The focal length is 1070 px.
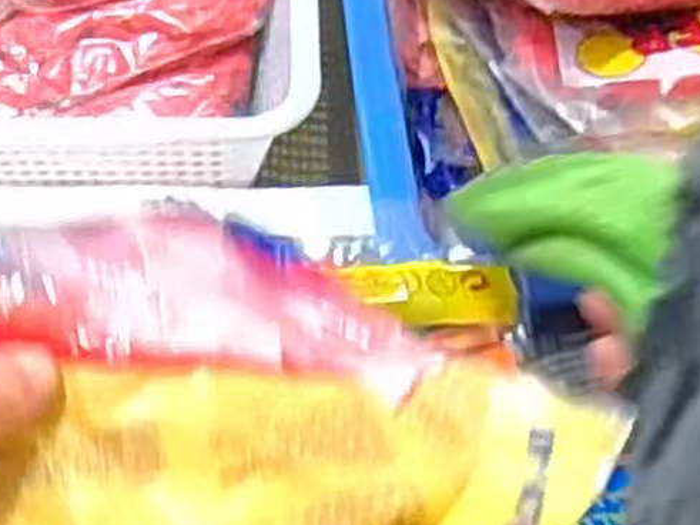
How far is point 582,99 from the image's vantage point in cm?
55.4

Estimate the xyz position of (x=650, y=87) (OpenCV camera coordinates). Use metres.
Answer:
(0.135, -0.083, 0.538)

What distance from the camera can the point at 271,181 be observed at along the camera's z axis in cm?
69.7

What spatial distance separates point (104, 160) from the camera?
0.618m

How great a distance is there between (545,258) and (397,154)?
0.120 metres

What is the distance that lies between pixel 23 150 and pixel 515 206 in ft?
1.003

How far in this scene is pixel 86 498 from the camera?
0.919 ft

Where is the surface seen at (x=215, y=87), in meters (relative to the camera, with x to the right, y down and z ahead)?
(-0.086, -0.111, 0.675)

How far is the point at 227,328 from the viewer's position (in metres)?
0.320

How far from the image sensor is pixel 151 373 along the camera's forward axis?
0.981 feet

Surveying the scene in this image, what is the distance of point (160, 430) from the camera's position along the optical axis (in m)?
0.293

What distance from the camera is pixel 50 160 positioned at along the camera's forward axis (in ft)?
2.007

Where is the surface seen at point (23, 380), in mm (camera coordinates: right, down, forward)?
(-88, 32, 281)

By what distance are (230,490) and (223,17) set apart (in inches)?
17.82

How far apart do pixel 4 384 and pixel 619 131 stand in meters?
0.362

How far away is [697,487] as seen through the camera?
36.7 centimetres
